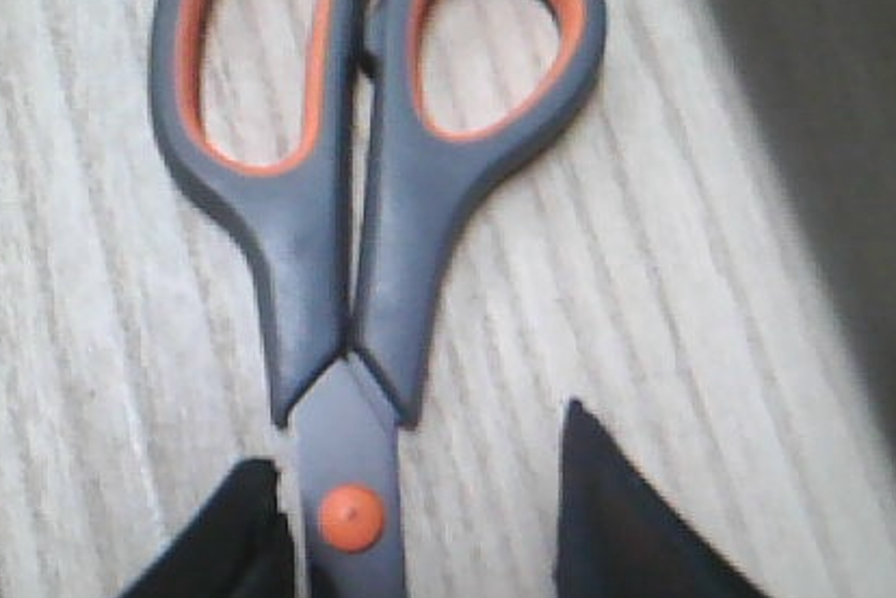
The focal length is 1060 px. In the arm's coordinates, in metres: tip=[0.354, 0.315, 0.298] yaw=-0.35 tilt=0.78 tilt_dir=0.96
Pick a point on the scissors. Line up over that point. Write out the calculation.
Scissors: at (306, 226)
Where the gripper would land: (355, 575)
Error right in the image ≈ -0.010 m
Error up in the image ≈ 0.054 m
Image right, in the arm's axes = (cos(yaw), sin(yaw)) = (cos(-0.35), sin(-0.35)) = (0.939, -0.343)
Image up, in the arm's axes = (-sin(yaw), cos(yaw)) = (0.343, 0.939)
Move = error right × image right + error up × image up = -0.010 × (0.939, -0.343) + 0.054 × (0.343, 0.939) = (0.009, 0.054) m
New position = tip + move = (0.354, 0.315) + (0.009, 0.054) = (0.363, 0.369) m
Distance to move = √(0.009² + 0.054²) = 0.055 m
Lined up to begin with (within 0.02 m)? 0.055 ≥ 0.02, so no
